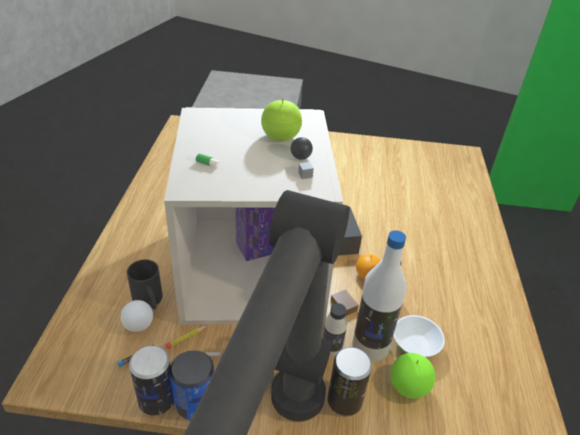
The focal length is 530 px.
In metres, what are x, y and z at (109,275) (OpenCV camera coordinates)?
(-0.408, 0.130, 1.202)

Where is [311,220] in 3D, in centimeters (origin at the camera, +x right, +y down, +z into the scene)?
(2.6, 0.4, 63.8)

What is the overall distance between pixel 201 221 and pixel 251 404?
0.845 m

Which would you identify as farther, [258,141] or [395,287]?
[258,141]

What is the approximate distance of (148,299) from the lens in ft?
3.673

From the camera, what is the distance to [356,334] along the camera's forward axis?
1052 millimetres

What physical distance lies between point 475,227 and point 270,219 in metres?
0.573

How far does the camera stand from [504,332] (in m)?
1.136

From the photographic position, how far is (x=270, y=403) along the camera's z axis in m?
0.979

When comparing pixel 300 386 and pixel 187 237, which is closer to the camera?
pixel 300 386

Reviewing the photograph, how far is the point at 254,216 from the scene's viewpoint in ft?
3.813

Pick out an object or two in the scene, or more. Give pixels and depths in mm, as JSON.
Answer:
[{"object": "bottle", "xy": [381, 301], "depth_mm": 950}, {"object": "cube", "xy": [306, 170], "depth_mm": 956}, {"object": "bowl", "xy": [419, 336], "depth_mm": 1111}, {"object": "block", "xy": [345, 300], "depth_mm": 1154}]

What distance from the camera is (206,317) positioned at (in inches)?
43.57

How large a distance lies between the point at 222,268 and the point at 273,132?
1.192ft

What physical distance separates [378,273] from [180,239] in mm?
374

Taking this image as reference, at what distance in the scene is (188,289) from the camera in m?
1.158

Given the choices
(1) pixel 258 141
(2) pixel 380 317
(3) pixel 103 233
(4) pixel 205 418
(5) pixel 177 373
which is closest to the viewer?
(4) pixel 205 418

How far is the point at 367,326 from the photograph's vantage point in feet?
3.299
